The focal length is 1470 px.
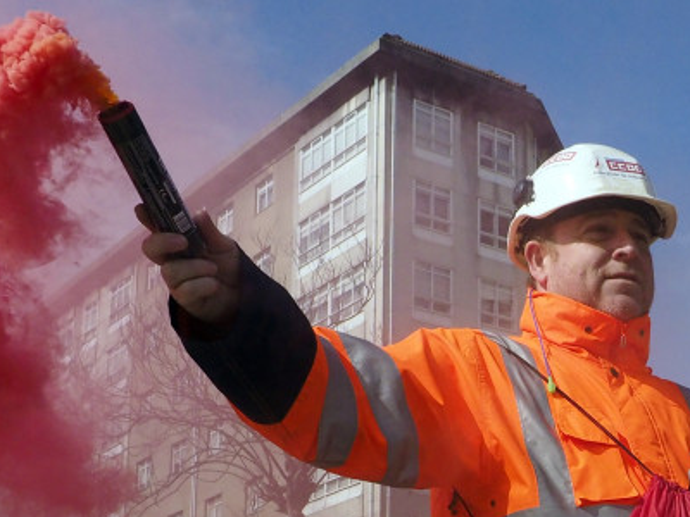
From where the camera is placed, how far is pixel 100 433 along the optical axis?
2292 centimetres

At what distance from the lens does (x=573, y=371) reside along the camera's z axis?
11.3ft

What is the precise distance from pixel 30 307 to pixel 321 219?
1822 centimetres

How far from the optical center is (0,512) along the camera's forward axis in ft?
77.1

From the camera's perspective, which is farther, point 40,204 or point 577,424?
point 40,204

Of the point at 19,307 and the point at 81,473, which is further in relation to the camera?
the point at 81,473

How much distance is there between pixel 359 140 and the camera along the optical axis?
3551 centimetres

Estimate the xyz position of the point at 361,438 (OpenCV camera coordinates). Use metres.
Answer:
(0.03, 0.37, 2.99)

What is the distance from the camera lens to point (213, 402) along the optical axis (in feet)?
88.4

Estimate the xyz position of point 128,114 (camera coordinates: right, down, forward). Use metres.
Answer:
(-0.39, -0.26, 2.62)

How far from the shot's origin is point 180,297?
8.92 ft

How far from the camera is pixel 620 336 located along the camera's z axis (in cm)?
359

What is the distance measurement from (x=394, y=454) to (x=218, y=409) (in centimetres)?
2403

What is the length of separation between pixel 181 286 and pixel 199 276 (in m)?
0.04

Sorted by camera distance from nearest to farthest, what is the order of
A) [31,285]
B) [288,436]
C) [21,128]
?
[288,436]
[21,128]
[31,285]

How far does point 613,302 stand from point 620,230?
0.22 metres

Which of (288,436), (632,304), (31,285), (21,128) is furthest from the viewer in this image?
(31,285)

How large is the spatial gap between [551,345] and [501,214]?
1380 inches

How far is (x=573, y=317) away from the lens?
356 centimetres

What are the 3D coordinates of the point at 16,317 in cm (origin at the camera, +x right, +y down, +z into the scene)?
(-370, 67, 1640)

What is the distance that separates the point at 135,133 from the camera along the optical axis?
262cm

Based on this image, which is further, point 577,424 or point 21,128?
point 21,128

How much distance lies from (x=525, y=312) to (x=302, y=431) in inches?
37.6
